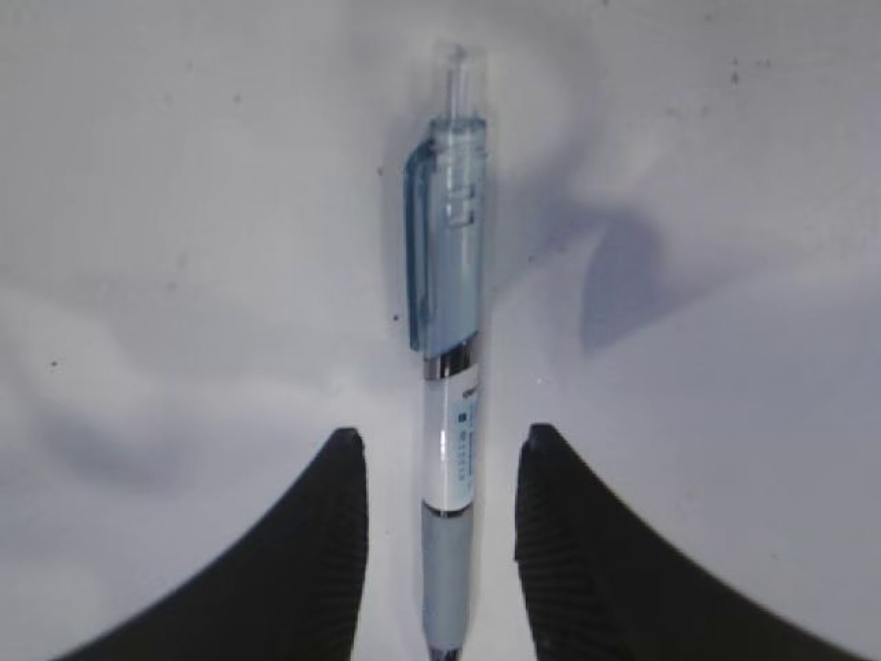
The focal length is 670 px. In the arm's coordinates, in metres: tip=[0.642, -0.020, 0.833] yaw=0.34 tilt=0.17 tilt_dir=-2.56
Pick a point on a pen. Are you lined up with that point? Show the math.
Pen: pixel (453, 358)
Spot straight below the gripper: (451, 380)
Gap right in the image ≈ 0.000 m
Gap up in the image ≈ 0.004 m
Image right, in the arm's axes = (cos(yaw), sin(yaw)) = (cos(0.34), sin(0.34)) = (0.943, 0.333)
Image up, in the arm's axes = (-sin(yaw), cos(yaw)) = (-0.333, 0.943)
Move = gap right × image right + gap up × image up = 0.000 × (0.943, 0.333) + 0.004 × (-0.333, 0.943) = (-0.001, 0.004) m
Target = tip + move = (0.642, -0.020) + (-0.001, 0.004) = (0.641, -0.016) m
Distance to move = √((-0.001)² + 0.004²) = 0.004 m
Lined up (within 0.02 m)? 0.004 < 0.02, so yes
